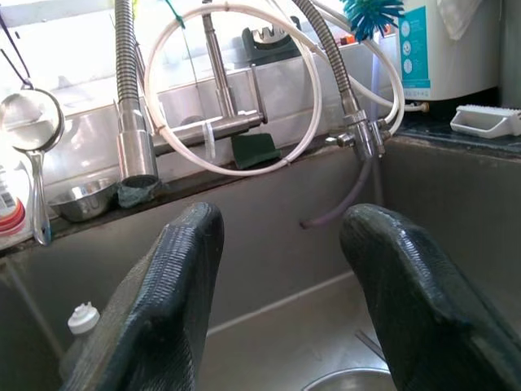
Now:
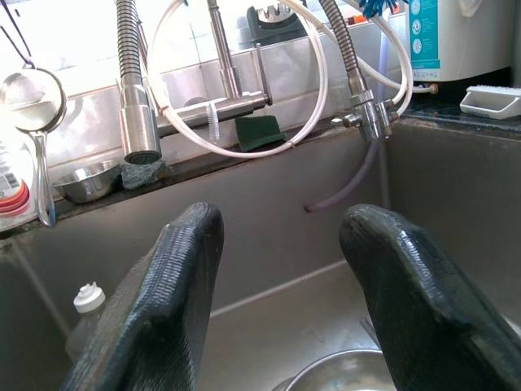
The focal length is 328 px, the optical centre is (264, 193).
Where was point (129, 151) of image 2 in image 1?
[126, 175]
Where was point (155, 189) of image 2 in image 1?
[152, 207]
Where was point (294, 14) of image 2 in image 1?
[288, 35]
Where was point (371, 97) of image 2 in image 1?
[364, 117]
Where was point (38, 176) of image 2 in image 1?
[34, 195]
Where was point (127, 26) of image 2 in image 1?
[125, 53]
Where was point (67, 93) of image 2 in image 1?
[64, 113]
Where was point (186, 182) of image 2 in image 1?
[182, 199]
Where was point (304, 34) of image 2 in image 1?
[298, 54]
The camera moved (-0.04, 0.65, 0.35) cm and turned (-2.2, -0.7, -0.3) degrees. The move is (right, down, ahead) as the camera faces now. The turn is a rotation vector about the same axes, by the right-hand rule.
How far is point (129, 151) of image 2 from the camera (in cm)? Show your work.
In image 1: (126, 175)
Lens distortion: small
Without the rotation = (126, 175) rotated by (2.2, 0.7, 0.3) degrees = (130, 162)
Parallax in y = 162 − 151 = 11 px
Pixels from centre = 162 − 193 = -31 px
Depth = (focal length × move down − pixels from centre × move ahead) ÷ parallax = (328 × 0.65 − (-31) × 0.35) ÷ 11 = (213.2 − (-10.85)) ÷ 11 = 224.05 ÷ 11 = 20.4 cm
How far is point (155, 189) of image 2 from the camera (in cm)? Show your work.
In image 1: (152, 207)
Lens distortion: small
Without the rotation = (152, 207) rotated by (2.2, 0.7, 0.3) degrees = (157, 194)
Parallax in y = 194 − 189 = 5 px, too small to triangulate
Estimated depth ≈ 42.0 cm
